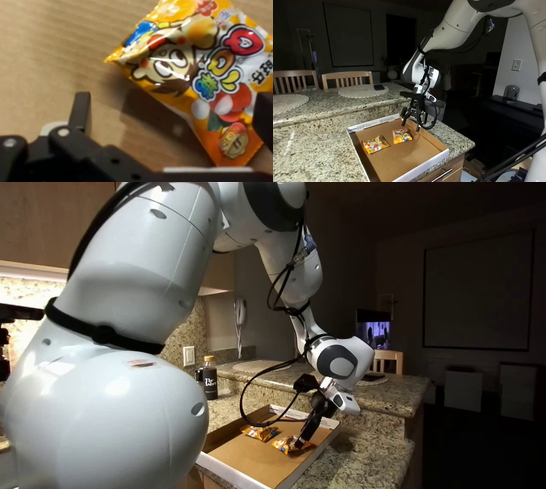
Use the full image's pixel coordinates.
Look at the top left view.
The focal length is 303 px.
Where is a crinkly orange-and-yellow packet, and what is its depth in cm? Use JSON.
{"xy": [210, 61], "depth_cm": 18.1}
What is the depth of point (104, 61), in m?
0.208
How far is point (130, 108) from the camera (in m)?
0.201
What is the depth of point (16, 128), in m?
0.200
